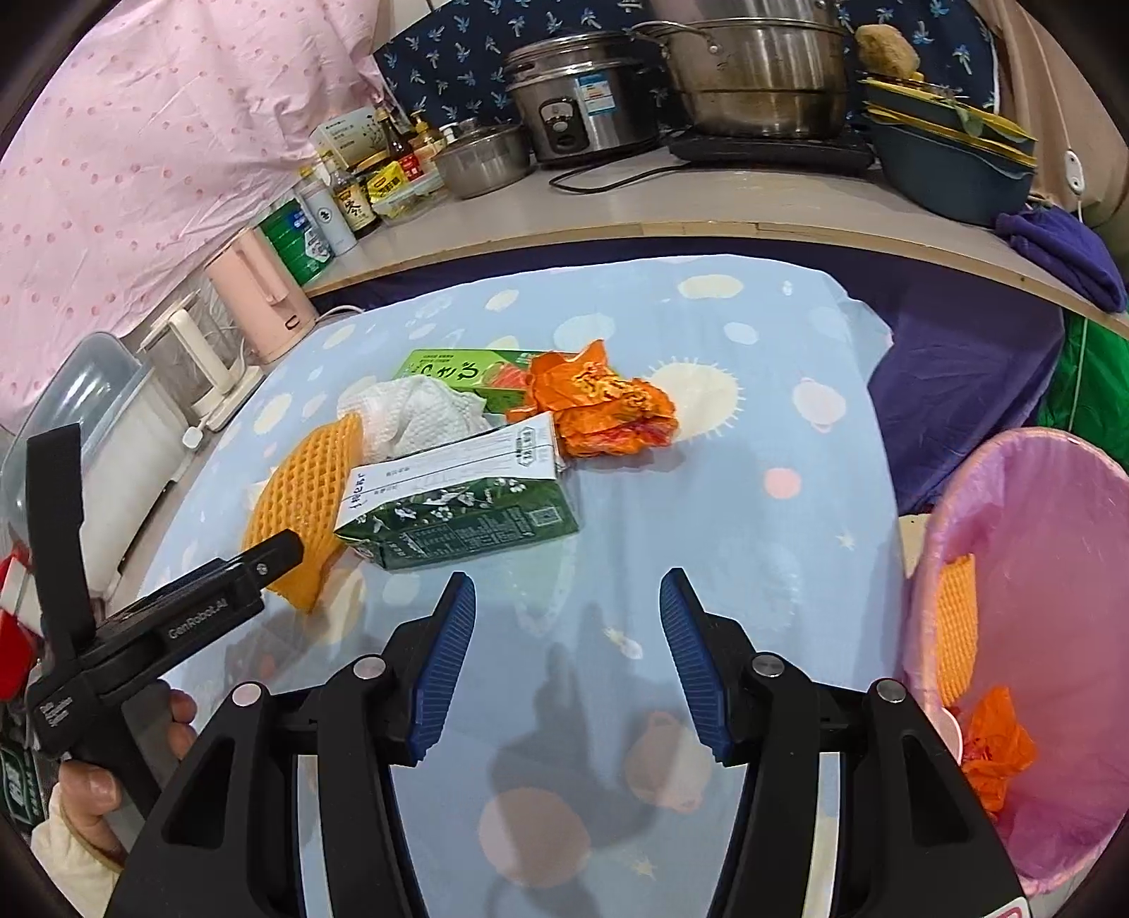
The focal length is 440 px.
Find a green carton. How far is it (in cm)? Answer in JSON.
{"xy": [487, 492], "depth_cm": 19.0}
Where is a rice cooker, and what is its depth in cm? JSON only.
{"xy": [578, 116], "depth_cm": 53.2}
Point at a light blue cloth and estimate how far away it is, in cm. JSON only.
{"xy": [774, 498], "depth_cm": 19.8}
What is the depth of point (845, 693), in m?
0.07
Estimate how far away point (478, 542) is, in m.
0.21
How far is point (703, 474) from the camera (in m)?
0.22
